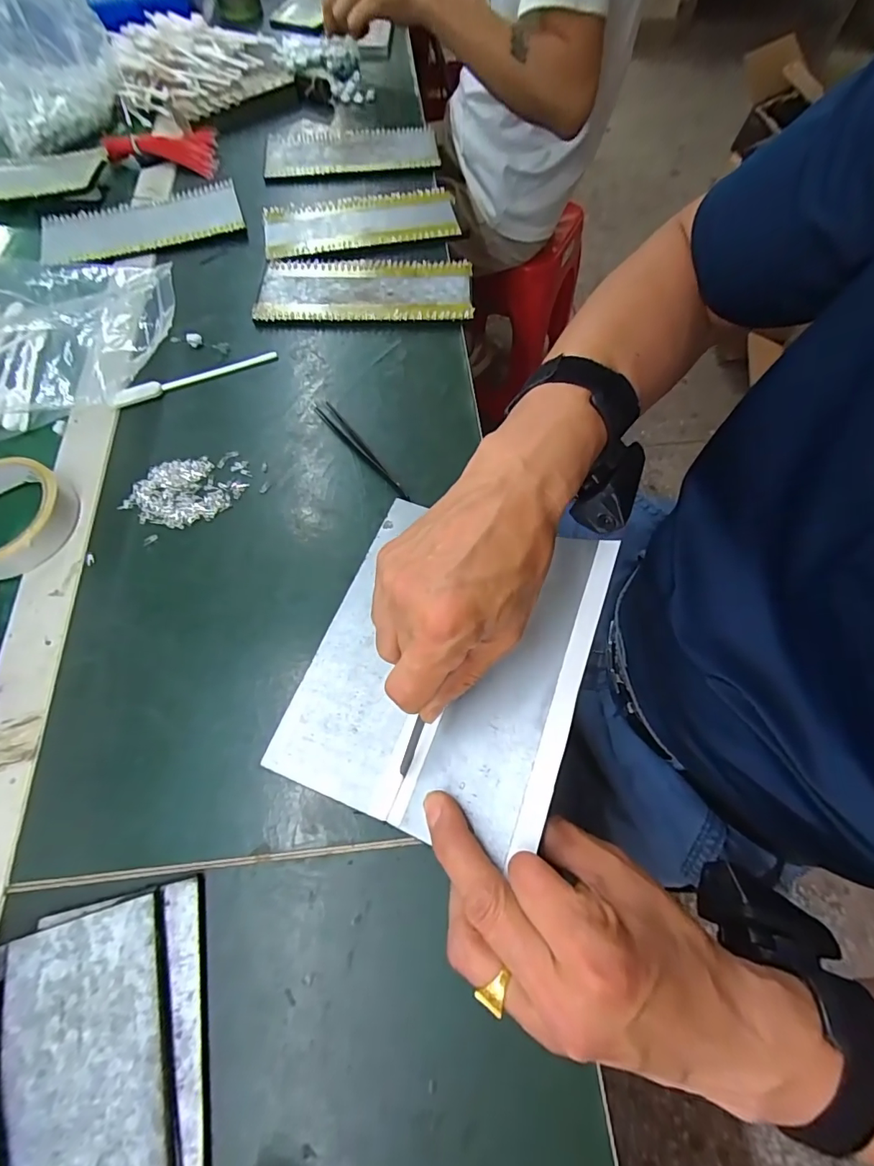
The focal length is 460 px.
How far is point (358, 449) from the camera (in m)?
0.362
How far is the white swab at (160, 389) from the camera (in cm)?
39.7
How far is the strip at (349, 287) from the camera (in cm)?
44.2
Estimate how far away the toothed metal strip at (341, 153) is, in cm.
53.9
